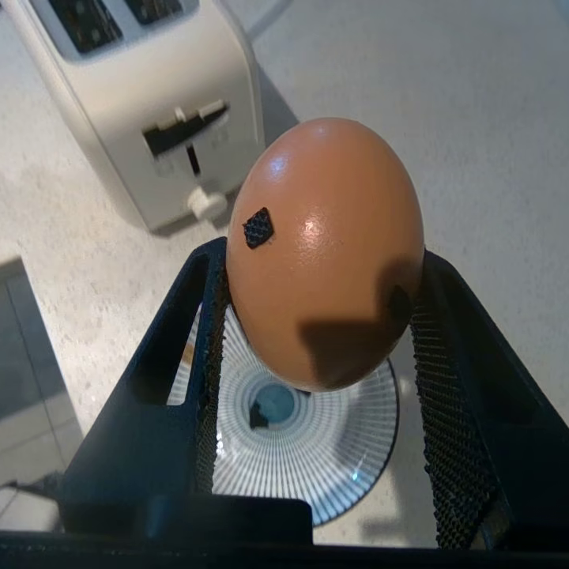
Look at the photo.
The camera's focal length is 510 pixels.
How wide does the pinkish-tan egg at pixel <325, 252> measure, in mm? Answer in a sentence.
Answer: Side to side, the width of the pinkish-tan egg at pixel <325, 252> is about 40 mm.
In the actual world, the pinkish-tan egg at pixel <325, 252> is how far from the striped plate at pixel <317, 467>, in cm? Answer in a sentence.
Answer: Measured point to point, the pinkish-tan egg at pixel <325, 252> and the striped plate at pixel <317, 467> are 31.6 cm apart.
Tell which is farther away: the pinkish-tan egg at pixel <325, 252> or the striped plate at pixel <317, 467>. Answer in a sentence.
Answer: Of the pinkish-tan egg at pixel <325, 252> and the striped plate at pixel <317, 467>, the one farther from the camera is the striped plate.
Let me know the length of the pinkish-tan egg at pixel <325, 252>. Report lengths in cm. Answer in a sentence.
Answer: The real-world length of the pinkish-tan egg at pixel <325, 252> comes to approximately 5.7 cm.
